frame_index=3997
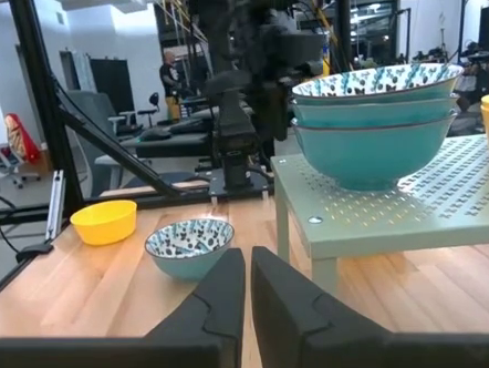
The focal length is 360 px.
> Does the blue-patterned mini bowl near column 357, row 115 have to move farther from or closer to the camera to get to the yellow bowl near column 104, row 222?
Farther
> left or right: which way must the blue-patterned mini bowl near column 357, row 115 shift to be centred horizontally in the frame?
Left
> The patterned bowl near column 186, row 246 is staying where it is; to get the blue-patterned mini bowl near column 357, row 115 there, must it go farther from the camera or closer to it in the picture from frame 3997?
Farther
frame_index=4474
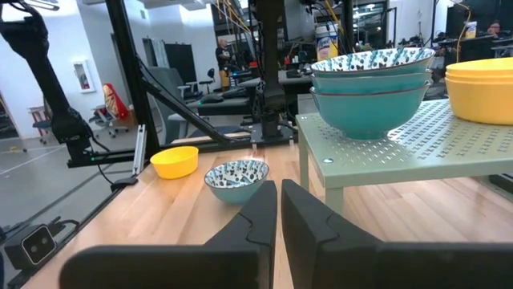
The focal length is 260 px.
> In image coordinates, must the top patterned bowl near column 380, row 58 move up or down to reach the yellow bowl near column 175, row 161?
Down
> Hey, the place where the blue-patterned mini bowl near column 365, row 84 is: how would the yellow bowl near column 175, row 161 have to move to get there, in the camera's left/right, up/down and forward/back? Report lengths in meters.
Right 0.284m; up 0.091m; back 0.380m
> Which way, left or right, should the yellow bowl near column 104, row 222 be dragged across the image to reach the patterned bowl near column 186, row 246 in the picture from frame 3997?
Right
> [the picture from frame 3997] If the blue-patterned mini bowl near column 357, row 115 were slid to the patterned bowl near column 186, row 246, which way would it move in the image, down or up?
Down
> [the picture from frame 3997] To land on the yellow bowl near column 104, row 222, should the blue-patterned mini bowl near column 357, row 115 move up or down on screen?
Down
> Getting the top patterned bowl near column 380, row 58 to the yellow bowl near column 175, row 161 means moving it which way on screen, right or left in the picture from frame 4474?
Left
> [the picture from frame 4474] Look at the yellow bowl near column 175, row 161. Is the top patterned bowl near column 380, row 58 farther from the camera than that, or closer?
Closer
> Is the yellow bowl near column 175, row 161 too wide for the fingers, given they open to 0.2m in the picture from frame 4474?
Nope
